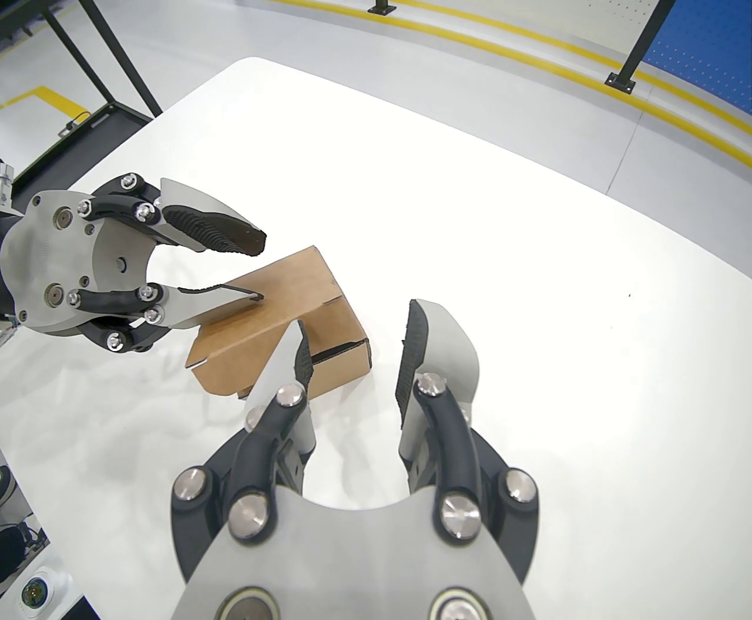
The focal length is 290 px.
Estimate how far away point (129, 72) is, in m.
0.59
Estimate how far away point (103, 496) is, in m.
0.23
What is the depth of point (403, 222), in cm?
30.3
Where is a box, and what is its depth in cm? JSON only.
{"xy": [231, 351], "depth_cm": 15.1}
